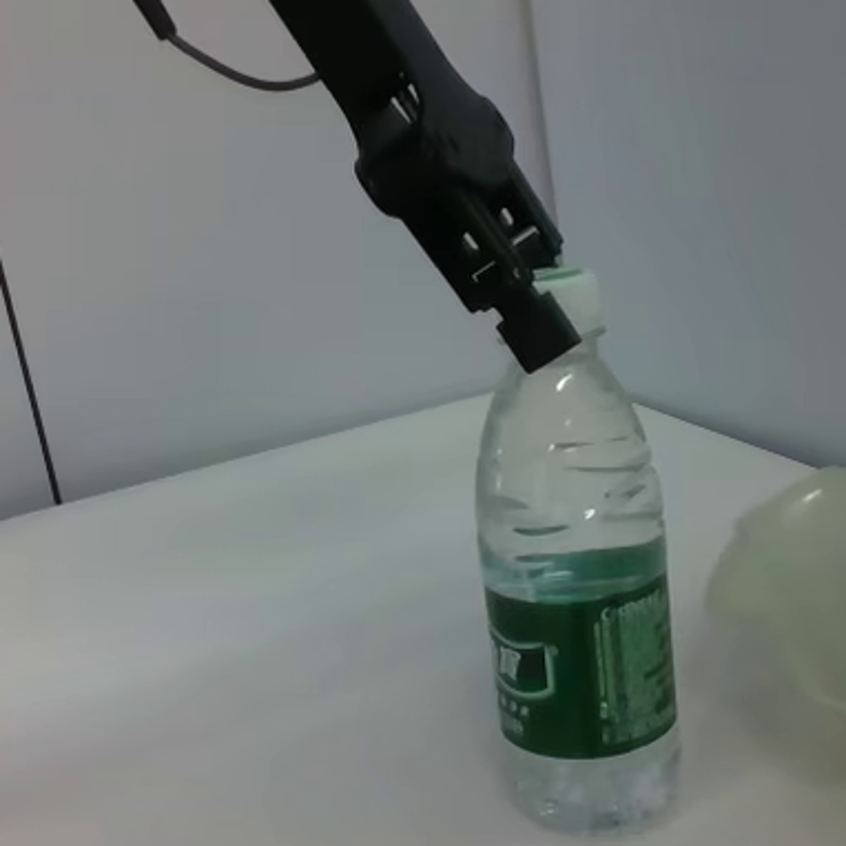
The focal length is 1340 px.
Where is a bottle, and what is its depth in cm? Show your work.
Position in the image: (565, 483)
Edge pixels: (551, 271), (594, 832)
Size in pixels = √((594 − 551)² + (832 − 271)²) = 563 px
Real size ≈ 17.9 cm
Depth = focal length × real size ÷ size in pixels = 1340 × 17.9 ÷ 563 = 42.6 cm
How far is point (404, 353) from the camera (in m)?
0.91
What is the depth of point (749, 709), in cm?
49.3
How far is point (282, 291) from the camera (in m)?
0.87
